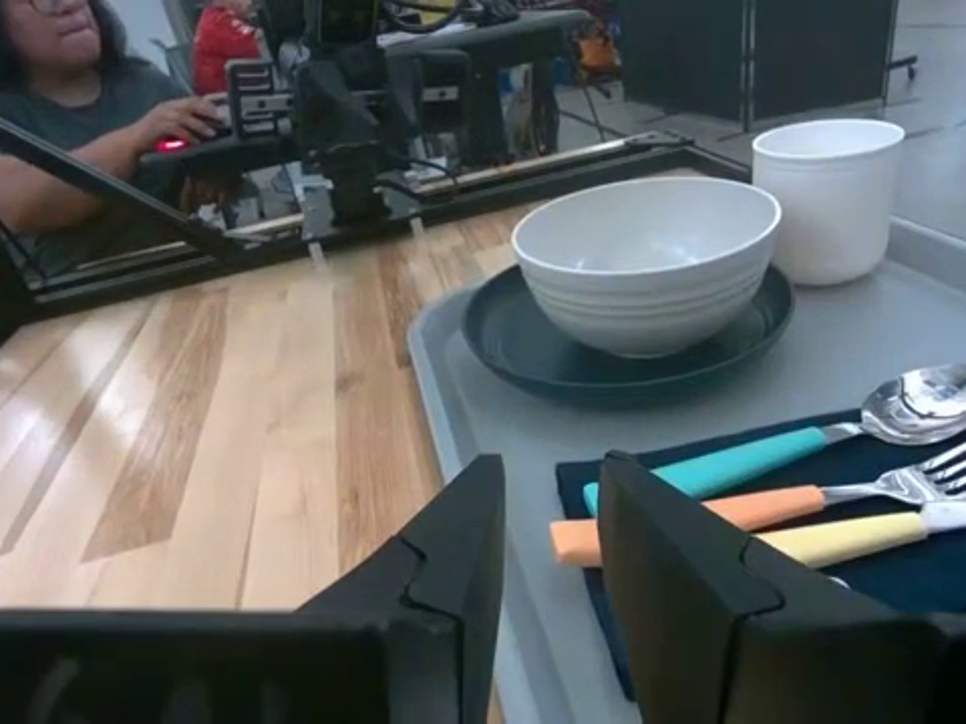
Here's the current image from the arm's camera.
Lining the jaws up with the knife @ x=828, y=544 requires a translation of 114 millimetres right and 89 millimetres down.
To grasp the spoon, the jaws have to slide right.
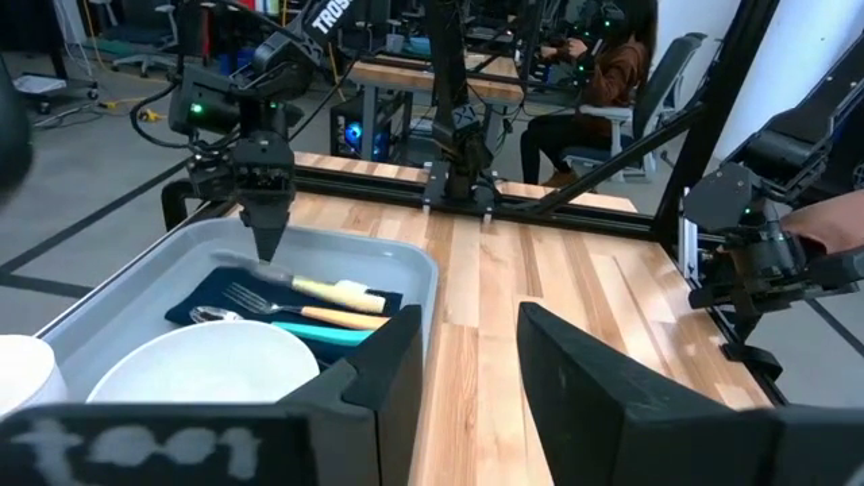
To grasp the cream handle @ x=340, y=294, the jaws have to slide left.
